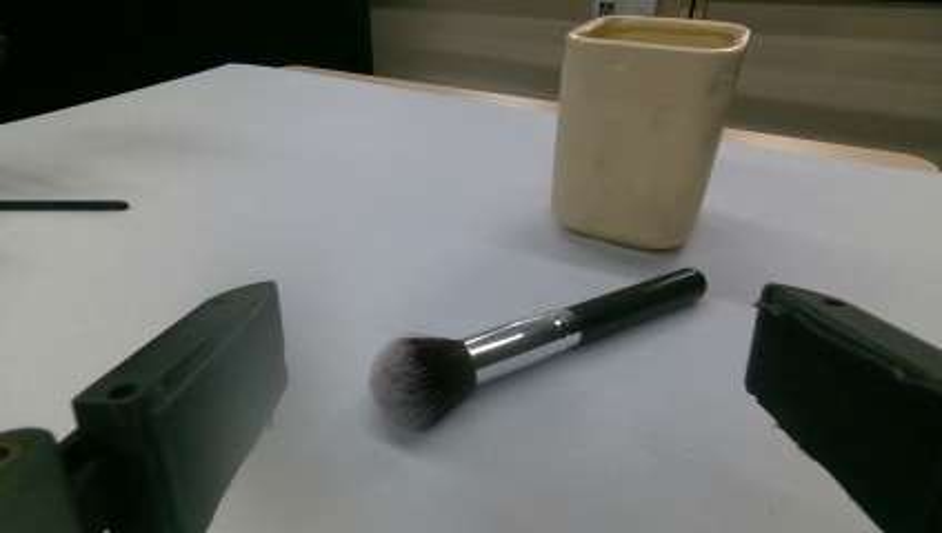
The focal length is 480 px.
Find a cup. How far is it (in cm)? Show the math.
Location: (649, 65)
Opposite edges: (558, 121), (717, 139)
Span in the image = √((717 - 558)² + (139 - 121)²) = 160 px
Physical span ≈ 7.8 cm
Depth = focal length · physical span / span in the image = 480 · 7.8 / 160 = 23.4 cm
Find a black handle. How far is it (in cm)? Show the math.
Location: (614, 312)
Opposite edges: (634, 285), (645, 318)
Span in the image = √((645 - 634)² + (318 - 285)²) = 35 px
Physical span ≈ 1.6 cm
Depth = focal length · physical span / span in the image = 480 · 1.6 / 35 = 21.9 cm
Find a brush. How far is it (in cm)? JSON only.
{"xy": [429, 371], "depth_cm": 17.7}
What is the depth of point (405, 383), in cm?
17.4
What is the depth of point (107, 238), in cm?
29.6
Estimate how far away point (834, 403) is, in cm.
7.2
